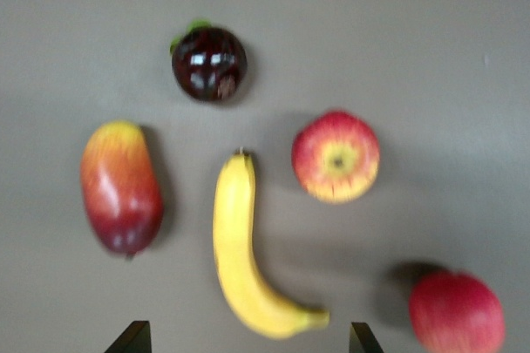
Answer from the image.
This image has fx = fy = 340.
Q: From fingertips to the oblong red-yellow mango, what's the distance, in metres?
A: About 0.186 meters straight-line.
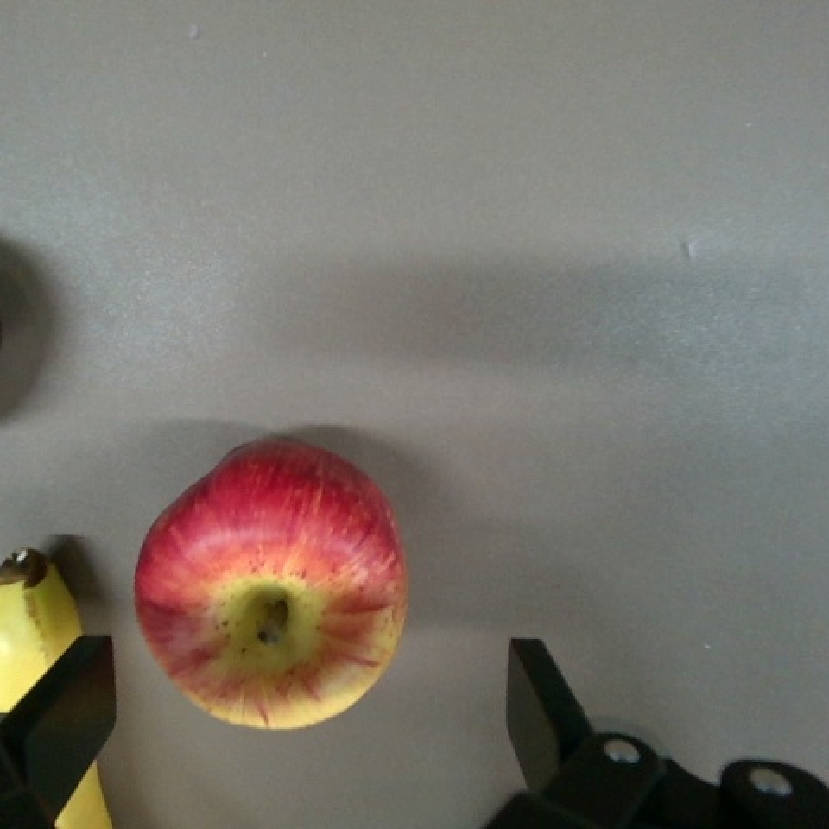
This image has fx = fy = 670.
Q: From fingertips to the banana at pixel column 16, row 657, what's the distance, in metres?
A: About 0.091 meters straight-line.
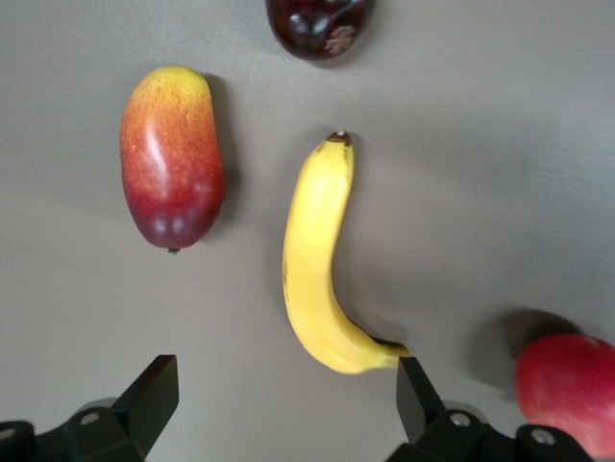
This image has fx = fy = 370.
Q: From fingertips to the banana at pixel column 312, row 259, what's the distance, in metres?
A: About 0.102 meters straight-line.
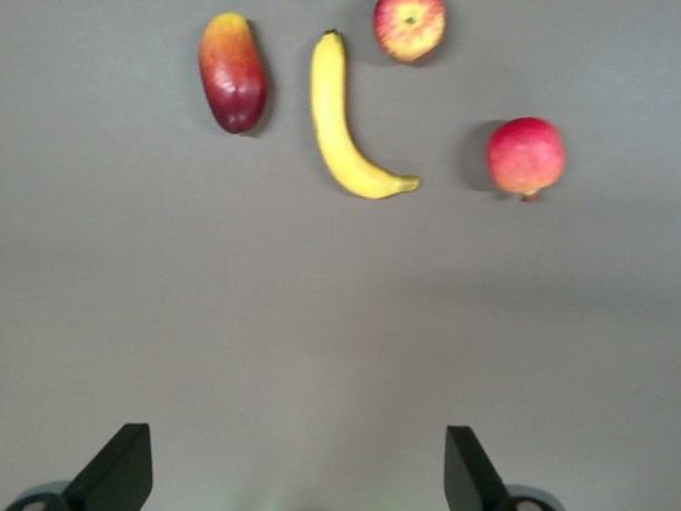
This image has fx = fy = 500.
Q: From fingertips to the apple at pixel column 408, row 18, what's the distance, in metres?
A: About 0.439 meters straight-line.
